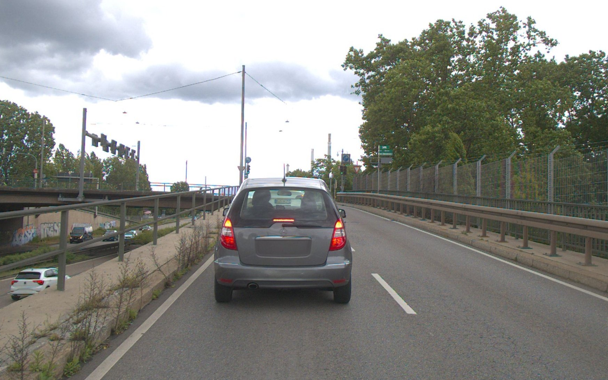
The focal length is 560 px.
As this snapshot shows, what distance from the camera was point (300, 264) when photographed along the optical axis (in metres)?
6.75

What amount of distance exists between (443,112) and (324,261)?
95.7 ft

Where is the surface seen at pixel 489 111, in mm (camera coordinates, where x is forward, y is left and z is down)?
(38593, -12795, -5153)

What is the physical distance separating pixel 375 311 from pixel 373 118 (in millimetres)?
31455

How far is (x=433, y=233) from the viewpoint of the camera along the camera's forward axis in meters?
17.6

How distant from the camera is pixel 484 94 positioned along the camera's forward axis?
41.2 meters

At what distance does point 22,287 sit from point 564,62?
54731mm

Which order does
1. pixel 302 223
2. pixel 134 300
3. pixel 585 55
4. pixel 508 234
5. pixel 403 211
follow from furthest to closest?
pixel 585 55, pixel 403 211, pixel 508 234, pixel 302 223, pixel 134 300

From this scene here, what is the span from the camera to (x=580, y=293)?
8.18 metres

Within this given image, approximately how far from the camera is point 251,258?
678 centimetres

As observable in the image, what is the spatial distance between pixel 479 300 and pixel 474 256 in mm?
4744

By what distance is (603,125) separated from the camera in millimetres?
55427

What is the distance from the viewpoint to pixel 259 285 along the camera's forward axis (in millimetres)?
6746

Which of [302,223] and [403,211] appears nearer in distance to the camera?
[302,223]

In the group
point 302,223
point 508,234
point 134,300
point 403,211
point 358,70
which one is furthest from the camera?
point 358,70

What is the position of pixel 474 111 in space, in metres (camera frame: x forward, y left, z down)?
(33.39, -10.17, -4.48)

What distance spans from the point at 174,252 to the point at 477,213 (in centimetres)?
893

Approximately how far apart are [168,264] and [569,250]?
8427 millimetres

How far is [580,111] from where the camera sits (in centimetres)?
6022

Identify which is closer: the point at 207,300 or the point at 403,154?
the point at 207,300

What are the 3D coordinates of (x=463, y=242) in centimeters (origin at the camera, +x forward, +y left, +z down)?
(1495, -426, 133)

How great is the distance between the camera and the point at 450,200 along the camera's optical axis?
20.9 meters

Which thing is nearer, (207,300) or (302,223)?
(302,223)
